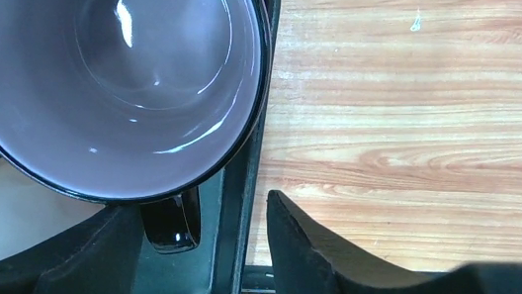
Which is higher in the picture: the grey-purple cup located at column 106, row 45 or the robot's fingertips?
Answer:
the grey-purple cup located at column 106, row 45
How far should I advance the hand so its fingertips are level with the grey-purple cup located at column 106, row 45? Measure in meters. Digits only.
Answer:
0.057
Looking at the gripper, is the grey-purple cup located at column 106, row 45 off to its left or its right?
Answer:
left
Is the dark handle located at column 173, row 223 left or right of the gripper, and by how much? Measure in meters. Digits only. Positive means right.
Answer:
-0.011
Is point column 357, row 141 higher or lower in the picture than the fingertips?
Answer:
higher
